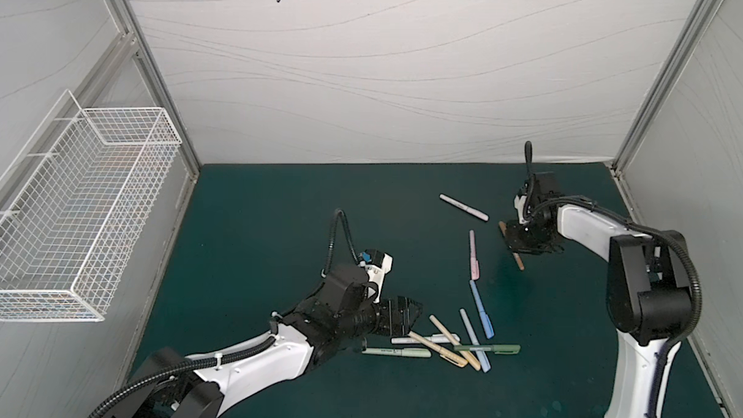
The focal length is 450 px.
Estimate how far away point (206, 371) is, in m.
0.476
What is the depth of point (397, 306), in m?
0.774
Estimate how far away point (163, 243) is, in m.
1.118
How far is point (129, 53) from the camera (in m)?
0.923
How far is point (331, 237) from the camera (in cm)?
68.2
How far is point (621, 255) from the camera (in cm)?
58.0
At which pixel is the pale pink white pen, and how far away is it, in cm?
(462, 206), 115.3 cm
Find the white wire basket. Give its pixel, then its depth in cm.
(61, 230), 70.3 cm
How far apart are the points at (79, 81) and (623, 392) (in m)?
1.047
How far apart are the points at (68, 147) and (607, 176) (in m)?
1.243
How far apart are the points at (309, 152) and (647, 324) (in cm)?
91.8
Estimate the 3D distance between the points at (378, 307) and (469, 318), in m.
0.266
